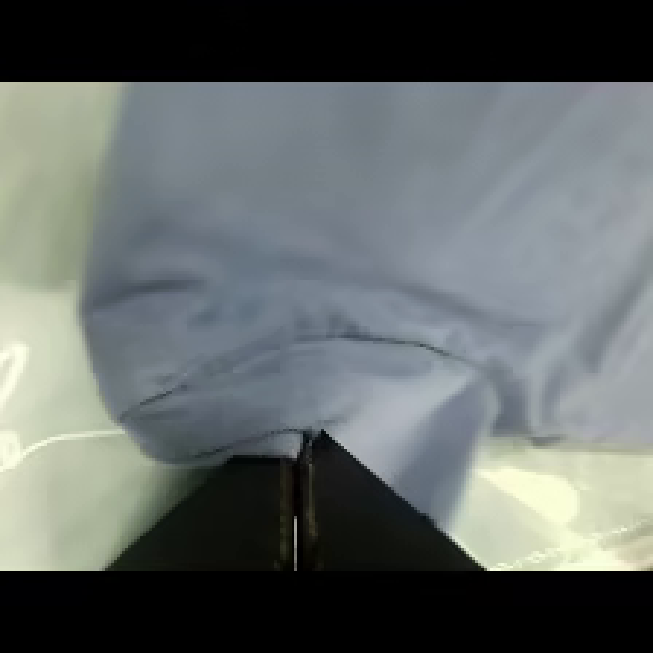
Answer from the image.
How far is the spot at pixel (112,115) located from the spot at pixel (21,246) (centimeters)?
The spot at pixel (21,246) lies at a distance from the spot at pixel (112,115) of about 3.4 cm.

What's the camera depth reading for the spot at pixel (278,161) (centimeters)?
The depth at the spot at pixel (278,161) is 17.8 cm.

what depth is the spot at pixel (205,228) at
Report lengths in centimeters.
Looking through the camera, the spot at pixel (205,228) is about 17.5 cm away.

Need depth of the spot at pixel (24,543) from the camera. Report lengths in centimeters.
In this image, the depth of the spot at pixel (24,543) is roughly 19.1 cm.

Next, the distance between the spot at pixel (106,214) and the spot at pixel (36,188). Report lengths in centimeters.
The segment joining the spot at pixel (106,214) and the spot at pixel (36,188) has a length of 1.6 cm.

